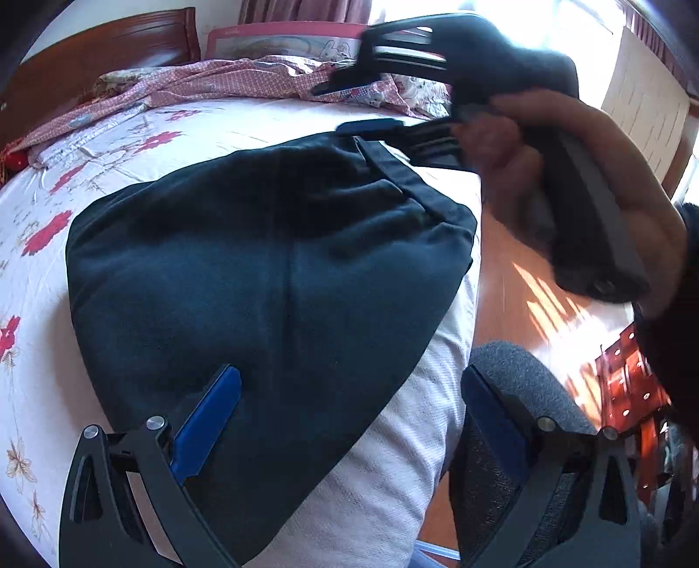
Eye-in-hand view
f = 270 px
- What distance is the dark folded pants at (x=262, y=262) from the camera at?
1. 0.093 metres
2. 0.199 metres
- 2. 0.199 metres
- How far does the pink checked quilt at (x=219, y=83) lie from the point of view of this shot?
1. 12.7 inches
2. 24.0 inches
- 2. 24.0 inches
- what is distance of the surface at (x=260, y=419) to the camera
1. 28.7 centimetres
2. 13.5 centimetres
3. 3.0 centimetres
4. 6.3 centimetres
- 2. 13.5 centimetres
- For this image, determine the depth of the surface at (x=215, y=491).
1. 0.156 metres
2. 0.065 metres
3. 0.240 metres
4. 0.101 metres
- 4. 0.101 metres
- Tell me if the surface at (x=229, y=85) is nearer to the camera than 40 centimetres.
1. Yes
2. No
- 2. No
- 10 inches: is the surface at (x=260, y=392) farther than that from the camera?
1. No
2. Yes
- 1. No
